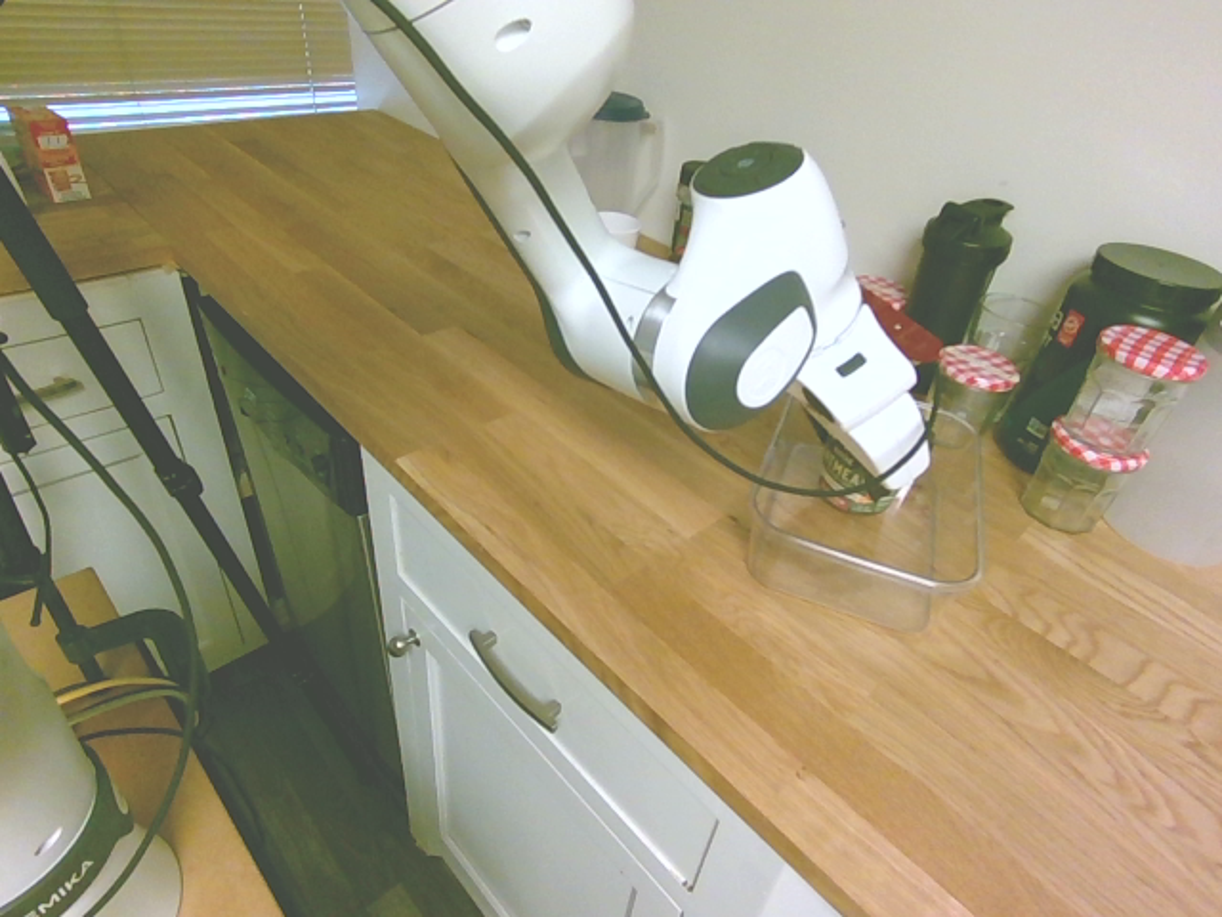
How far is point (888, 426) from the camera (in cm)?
52.1
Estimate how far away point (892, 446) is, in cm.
52.7
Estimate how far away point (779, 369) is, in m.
0.464
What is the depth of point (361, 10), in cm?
29.2
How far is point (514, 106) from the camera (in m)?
0.308
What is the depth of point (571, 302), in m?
0.507
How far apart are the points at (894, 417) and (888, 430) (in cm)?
1.0
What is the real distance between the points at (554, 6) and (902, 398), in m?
0.351
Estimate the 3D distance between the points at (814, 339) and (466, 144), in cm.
24.5
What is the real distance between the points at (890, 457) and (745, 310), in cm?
17.4
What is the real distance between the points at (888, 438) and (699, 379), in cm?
16.6
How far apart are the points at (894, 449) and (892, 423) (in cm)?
2.1
